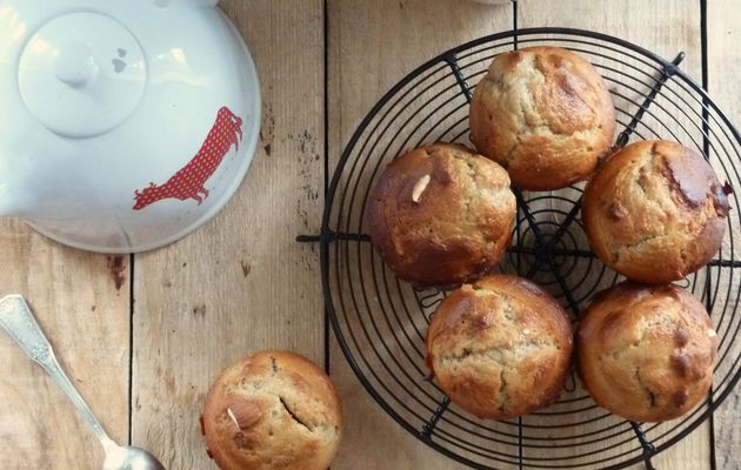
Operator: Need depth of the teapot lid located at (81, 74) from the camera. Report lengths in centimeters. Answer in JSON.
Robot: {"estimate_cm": 53.4}
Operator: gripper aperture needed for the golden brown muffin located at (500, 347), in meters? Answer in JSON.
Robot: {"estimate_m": 0.070}
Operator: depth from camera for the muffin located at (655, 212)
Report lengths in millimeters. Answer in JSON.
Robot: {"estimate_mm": 587}
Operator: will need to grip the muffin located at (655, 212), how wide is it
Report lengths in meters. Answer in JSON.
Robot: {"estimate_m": 0.071}
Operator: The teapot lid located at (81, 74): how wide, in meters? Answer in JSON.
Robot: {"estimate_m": 0.058}
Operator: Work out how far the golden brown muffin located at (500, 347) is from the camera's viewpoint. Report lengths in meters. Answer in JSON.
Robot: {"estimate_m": 0.585}
